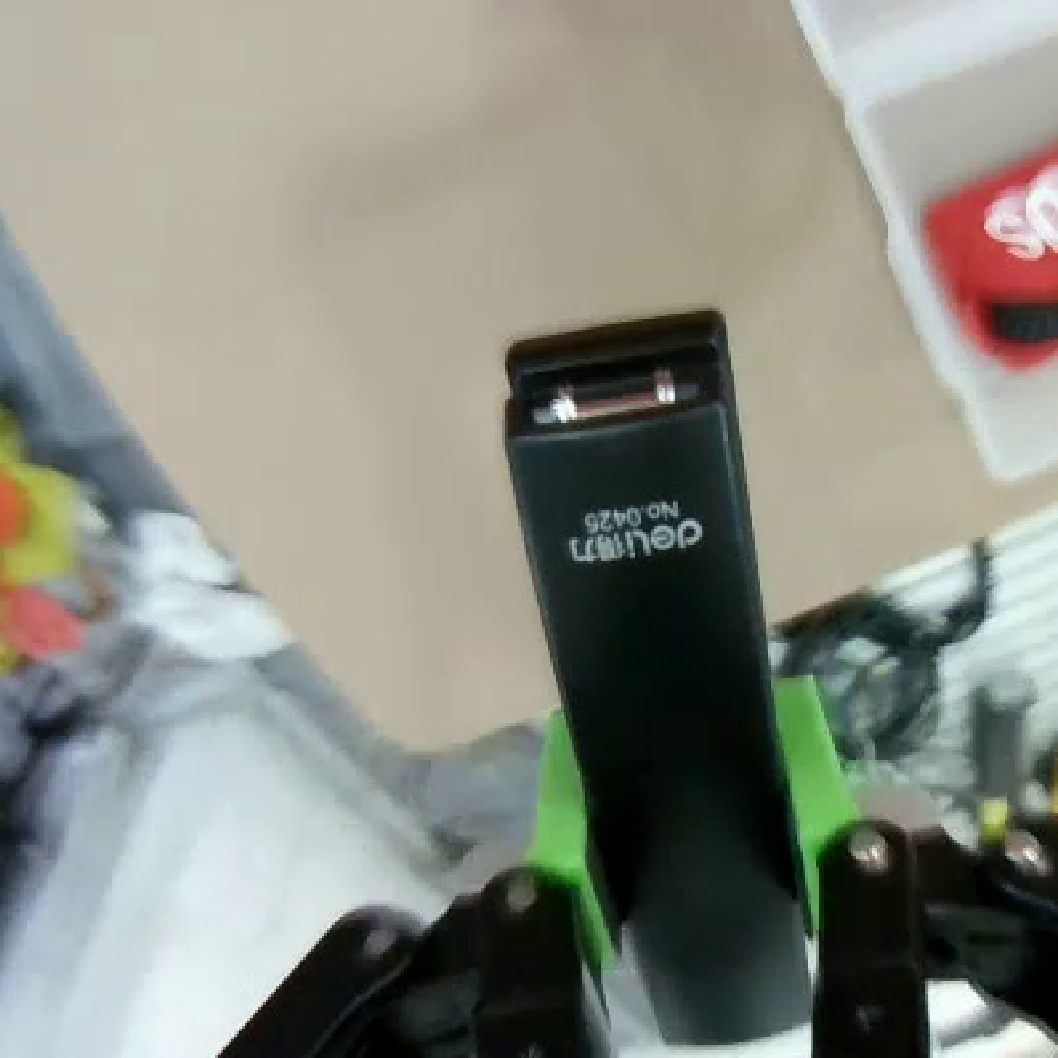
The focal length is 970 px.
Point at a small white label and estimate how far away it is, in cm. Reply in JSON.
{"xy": [644, 530], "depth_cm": 11.3}
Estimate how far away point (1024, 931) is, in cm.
9.4
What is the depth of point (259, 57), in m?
0.42
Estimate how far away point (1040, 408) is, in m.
0.49
